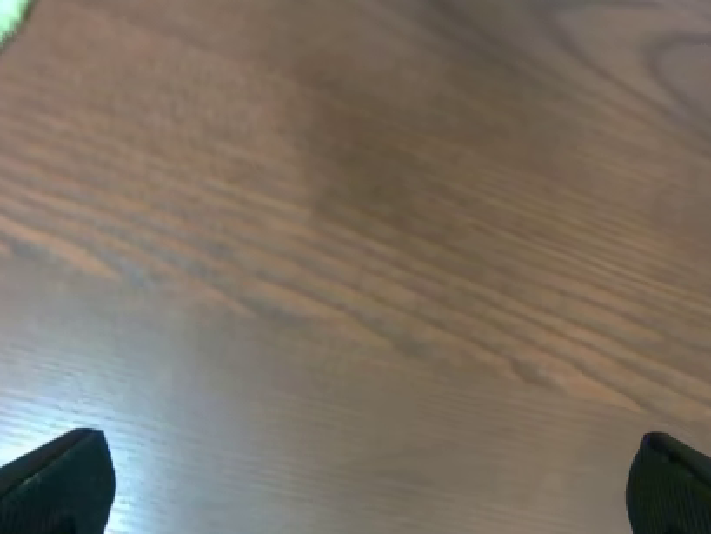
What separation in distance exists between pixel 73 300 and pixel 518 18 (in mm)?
329

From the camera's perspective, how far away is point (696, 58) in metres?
0.41

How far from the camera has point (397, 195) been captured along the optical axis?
0.35 metres

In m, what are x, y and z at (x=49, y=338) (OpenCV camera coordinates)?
(-0.165, 0.038, 0.306)

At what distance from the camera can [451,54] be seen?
1.195ft

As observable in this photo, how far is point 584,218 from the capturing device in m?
0.38

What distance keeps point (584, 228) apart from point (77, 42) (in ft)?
1.09

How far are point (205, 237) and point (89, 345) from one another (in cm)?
8.6

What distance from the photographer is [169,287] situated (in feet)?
1.05

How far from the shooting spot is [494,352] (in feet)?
1.18

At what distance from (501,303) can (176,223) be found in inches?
8.10

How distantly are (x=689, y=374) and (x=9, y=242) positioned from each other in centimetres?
43.8

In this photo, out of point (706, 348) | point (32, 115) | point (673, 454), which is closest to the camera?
point (673, 454)

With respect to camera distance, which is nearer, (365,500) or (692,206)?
(365,500)

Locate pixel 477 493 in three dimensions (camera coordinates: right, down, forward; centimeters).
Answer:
(7.6, 14.2, 35.3)

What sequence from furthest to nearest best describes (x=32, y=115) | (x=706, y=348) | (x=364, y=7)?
(x=706, y=348)
(x=364, y=7)
(x=32, y=115)

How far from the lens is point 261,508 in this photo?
1.065ft

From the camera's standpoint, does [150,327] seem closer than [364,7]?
Yes

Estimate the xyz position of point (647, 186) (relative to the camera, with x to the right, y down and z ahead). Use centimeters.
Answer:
(20.5, -5.6, 39.1)

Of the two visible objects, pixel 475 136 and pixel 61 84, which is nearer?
pixel 61 84

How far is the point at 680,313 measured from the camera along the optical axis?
39.2 centimetres

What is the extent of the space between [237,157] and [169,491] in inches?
7.58

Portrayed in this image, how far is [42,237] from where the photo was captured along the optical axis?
0.31 m
